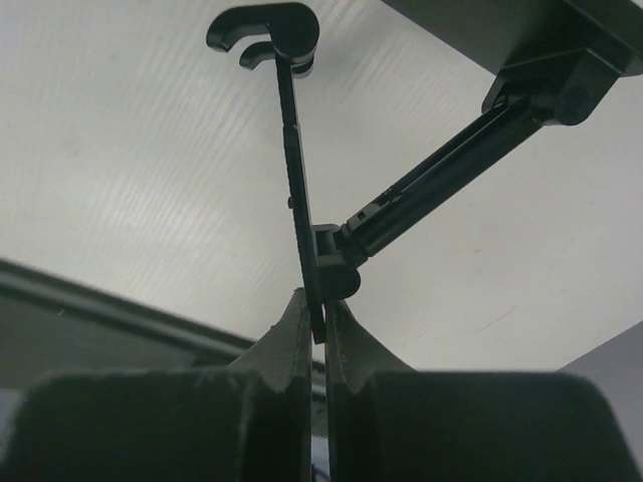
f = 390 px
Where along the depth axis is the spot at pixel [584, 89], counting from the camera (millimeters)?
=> 116 millimeters
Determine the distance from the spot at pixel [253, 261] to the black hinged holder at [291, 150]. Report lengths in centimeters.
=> 19 centimeters
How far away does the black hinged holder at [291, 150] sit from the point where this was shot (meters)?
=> 0.11 meters
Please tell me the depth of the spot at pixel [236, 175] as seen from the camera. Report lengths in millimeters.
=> 244 millimeters
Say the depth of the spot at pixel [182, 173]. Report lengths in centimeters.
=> 24 centimeters
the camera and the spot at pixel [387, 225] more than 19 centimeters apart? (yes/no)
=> no
